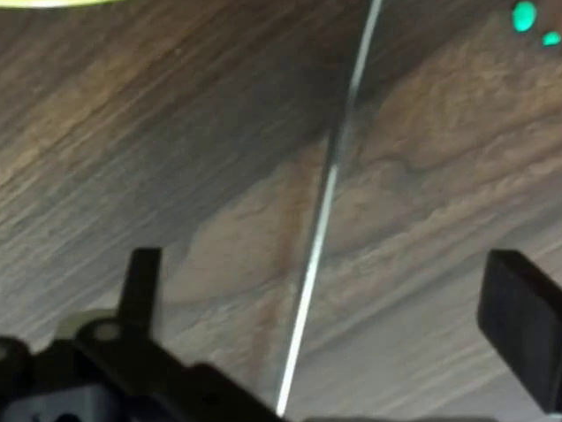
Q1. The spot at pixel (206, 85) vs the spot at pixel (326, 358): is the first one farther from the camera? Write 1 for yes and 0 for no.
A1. 0

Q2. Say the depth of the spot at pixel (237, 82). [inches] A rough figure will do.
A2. ~7 in

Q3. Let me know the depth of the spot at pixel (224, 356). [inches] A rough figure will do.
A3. ~9 in

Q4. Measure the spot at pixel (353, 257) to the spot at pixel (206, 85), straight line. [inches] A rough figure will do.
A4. ~3 in

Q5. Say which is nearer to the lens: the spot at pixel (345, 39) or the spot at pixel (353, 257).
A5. The spot at pixel (345, 39)

